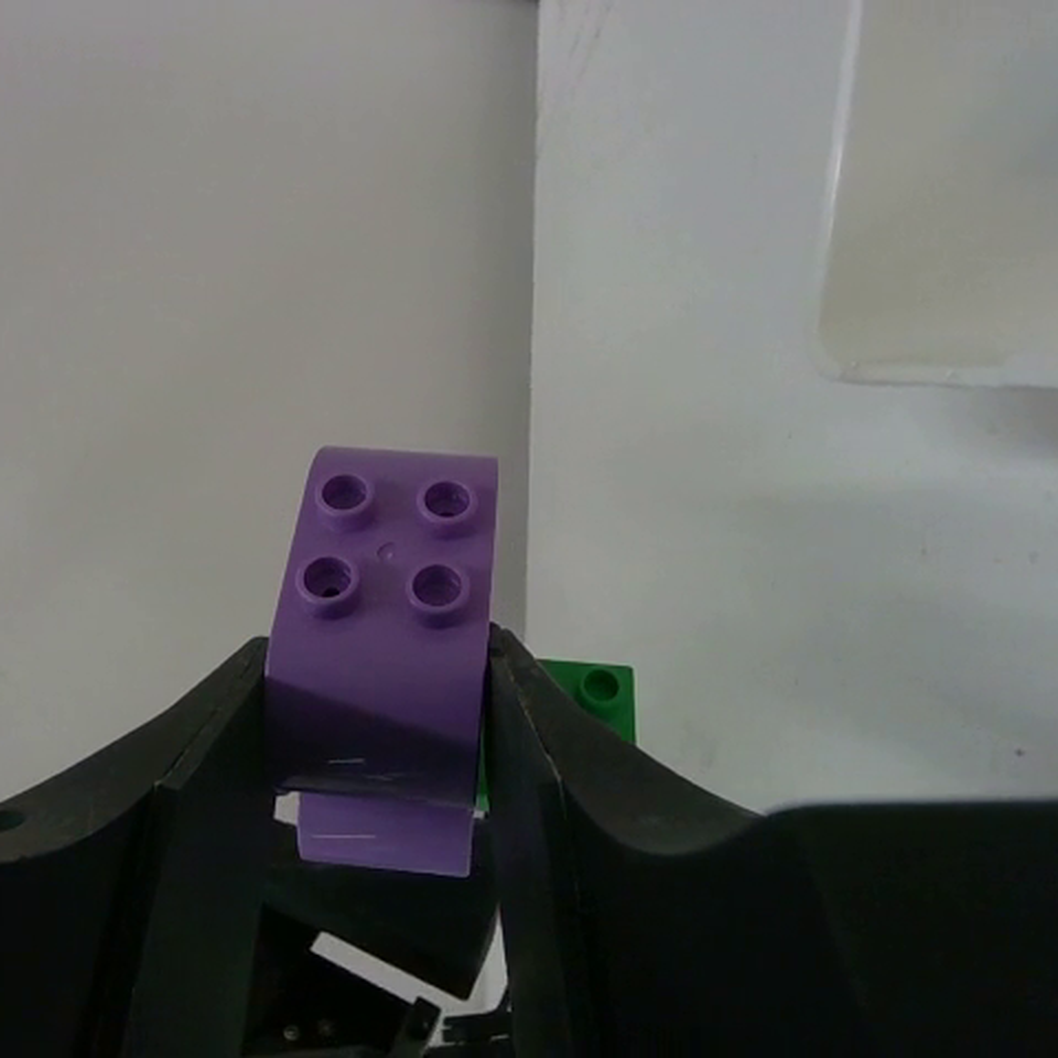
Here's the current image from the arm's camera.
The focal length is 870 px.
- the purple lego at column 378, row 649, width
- approx. 1.2 inches
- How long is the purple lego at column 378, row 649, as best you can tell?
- approx. 2.8 inches
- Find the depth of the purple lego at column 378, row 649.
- approx. 5.0 inches
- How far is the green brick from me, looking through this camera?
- approx. 6.1 inches
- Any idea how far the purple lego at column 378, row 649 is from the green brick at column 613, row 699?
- approx. 2.0 inches
